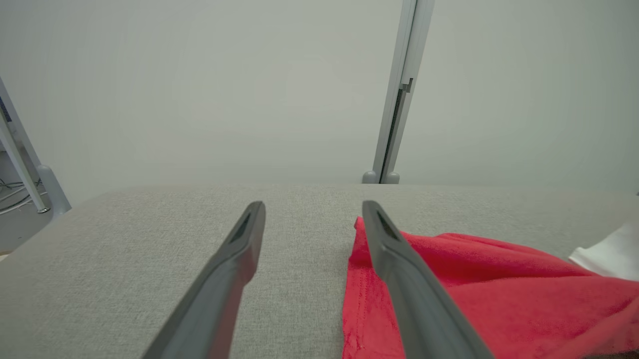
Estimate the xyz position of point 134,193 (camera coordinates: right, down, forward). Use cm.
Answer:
(-28.9, 0.6, 37.5)

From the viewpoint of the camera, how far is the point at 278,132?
0.676 metres

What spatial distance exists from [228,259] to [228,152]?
2.224ft

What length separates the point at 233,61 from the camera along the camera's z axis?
581mm

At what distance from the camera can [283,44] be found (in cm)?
56.9

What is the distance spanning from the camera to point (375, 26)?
560 millimetres

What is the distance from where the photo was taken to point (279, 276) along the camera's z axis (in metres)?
0.227

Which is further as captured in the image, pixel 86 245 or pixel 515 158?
pixel 515 158

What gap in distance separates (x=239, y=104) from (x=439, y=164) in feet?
1.971

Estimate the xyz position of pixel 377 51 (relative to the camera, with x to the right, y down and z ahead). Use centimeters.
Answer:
(14.1, -33.4, 58.7)

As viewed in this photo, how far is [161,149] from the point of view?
68.2 cm

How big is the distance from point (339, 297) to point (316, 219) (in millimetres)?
116

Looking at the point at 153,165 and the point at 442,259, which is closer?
the point at 442,259

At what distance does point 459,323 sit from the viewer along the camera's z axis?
5.6 centimetres

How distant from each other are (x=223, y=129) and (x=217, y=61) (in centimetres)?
16.7

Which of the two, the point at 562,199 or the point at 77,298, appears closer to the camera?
the point at 77,298

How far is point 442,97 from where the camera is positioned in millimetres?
644

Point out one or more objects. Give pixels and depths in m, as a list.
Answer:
- wall [199,74]: 0.591 m
